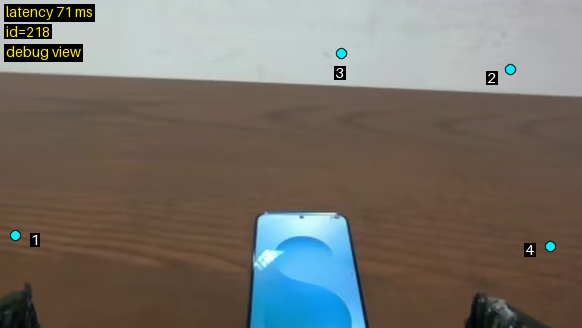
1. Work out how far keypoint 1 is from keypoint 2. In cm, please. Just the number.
59.4
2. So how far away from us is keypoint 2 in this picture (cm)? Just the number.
59.0
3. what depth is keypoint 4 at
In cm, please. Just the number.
35.8
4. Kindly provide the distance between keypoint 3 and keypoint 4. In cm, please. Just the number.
33.4
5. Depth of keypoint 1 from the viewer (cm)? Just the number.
33.4
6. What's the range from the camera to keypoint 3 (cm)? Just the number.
58.0
